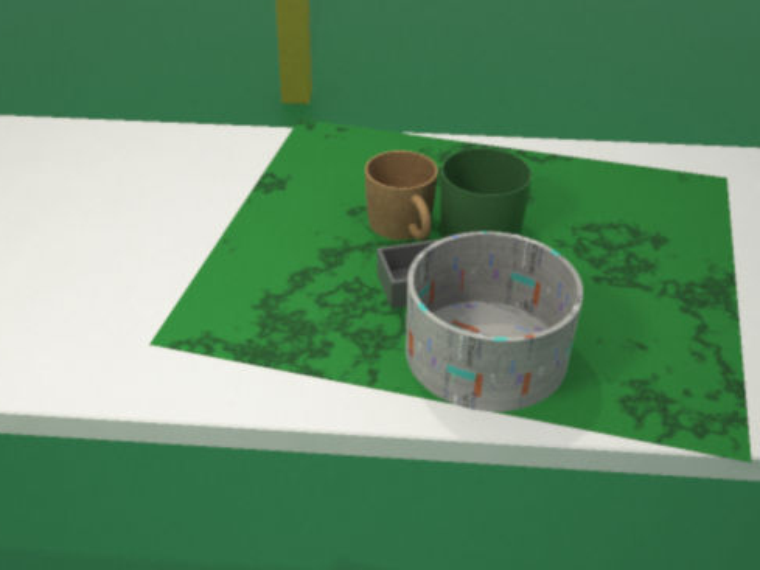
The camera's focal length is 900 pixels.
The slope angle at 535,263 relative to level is 89 degrees.
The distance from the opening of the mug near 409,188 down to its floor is 62 mm.
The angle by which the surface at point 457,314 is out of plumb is 90 degrees.
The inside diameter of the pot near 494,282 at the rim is 140 mm.
